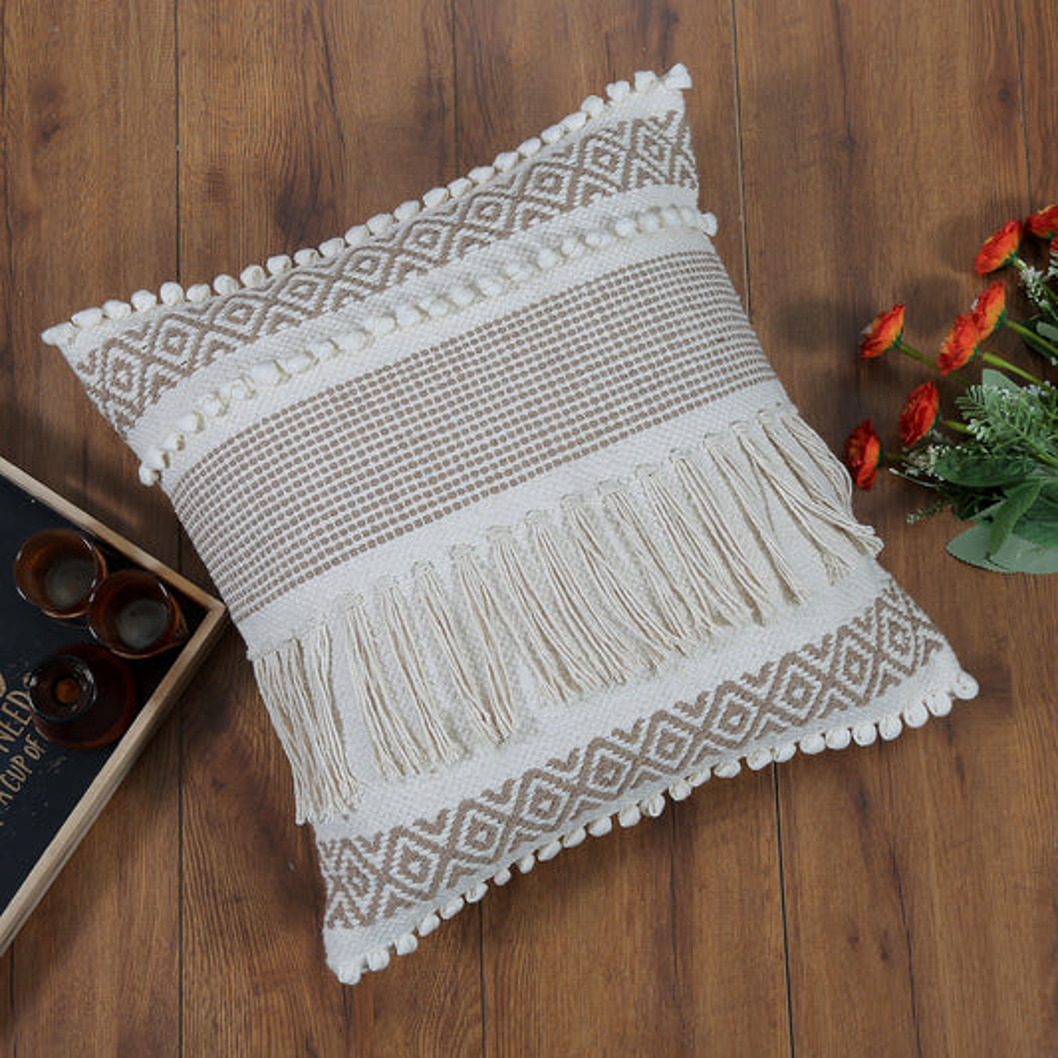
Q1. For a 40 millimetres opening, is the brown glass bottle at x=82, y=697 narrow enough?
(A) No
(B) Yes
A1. A

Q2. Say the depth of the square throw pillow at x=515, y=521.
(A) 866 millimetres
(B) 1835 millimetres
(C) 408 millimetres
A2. A

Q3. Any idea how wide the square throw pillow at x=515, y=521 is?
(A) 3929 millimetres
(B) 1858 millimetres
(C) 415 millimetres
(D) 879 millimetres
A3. C

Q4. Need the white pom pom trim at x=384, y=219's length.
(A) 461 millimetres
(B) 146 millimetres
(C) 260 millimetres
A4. A

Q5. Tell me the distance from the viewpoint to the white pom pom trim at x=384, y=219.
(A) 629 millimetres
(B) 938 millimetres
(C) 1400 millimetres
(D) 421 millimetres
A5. B

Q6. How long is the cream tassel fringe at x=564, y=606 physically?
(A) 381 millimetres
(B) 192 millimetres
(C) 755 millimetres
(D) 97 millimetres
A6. A

